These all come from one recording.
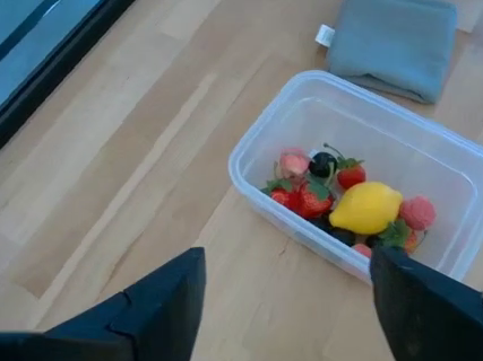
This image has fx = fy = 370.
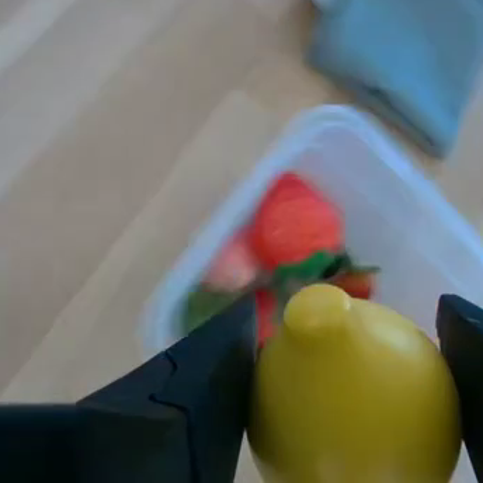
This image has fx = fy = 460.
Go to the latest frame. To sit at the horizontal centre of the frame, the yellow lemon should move left.
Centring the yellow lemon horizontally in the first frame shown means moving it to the left.
